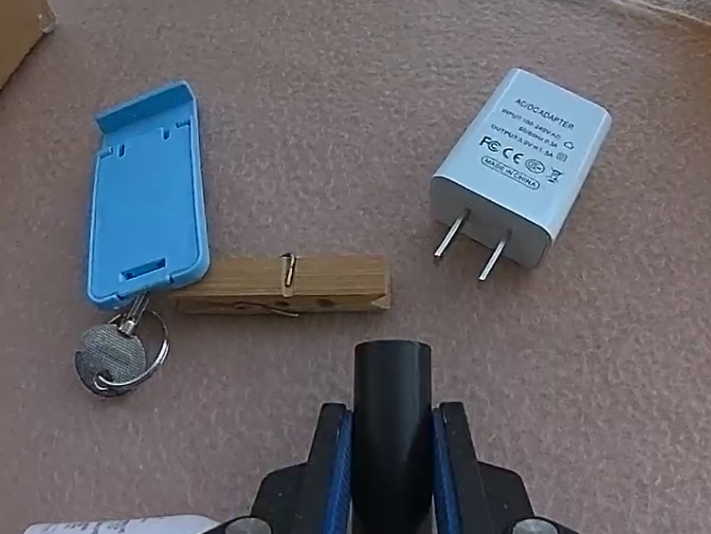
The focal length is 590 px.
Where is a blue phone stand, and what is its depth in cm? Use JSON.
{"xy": [147, 191], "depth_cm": 16.3}
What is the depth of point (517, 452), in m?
0.141
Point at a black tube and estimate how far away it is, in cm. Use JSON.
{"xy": [391, 456], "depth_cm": 11.2}
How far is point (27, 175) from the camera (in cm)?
18.1
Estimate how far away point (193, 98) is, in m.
0.186
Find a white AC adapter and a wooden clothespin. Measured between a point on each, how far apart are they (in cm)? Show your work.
White AC adapter: at (521, 172), depth ≈ 14.7 cm
Wooden clothespin: at (284, 287), depth ≈ 14.8 cm
Offset across the image ≈ 6.7 cm
Depth offset = 14.8 - 14.7 = 0.1 cm
Total distance = √(offset across the image² + depth offset²) = √(6.7² + 0.1²) = 6.7 cm
